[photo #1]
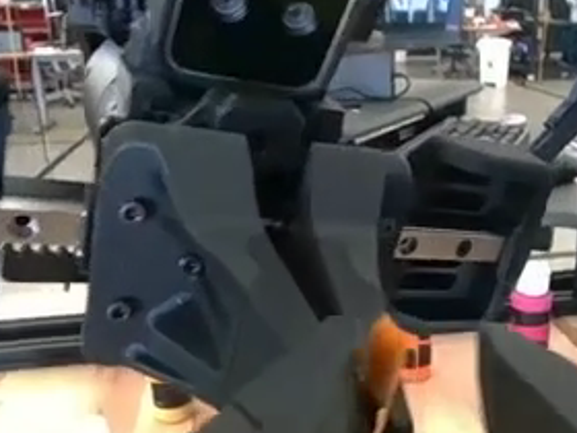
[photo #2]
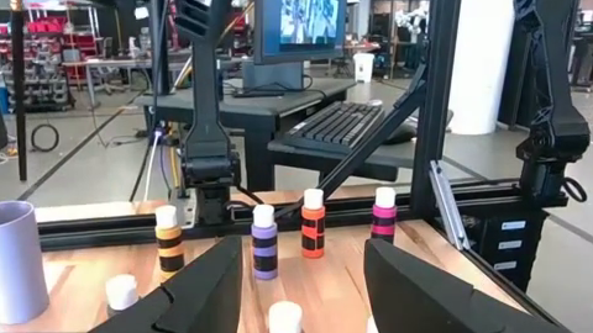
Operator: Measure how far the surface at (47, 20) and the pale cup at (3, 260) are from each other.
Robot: 542.1 centimetres
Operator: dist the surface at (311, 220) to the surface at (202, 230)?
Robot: 18.7 centimetres
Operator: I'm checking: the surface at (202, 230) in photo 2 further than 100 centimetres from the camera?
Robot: No
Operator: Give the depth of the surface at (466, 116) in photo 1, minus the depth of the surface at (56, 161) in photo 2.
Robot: -230.3 centimetres
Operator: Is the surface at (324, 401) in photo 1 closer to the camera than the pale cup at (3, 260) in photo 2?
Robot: Yes
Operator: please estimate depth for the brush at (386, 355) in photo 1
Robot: 11.9 centimetres
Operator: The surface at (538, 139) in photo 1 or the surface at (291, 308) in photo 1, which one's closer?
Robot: The surface at (291, 308) in photo 1
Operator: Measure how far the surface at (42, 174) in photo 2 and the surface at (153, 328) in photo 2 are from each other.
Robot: 382.9 centimetres
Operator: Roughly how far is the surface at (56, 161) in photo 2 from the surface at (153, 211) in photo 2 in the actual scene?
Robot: 342.7 centimetres
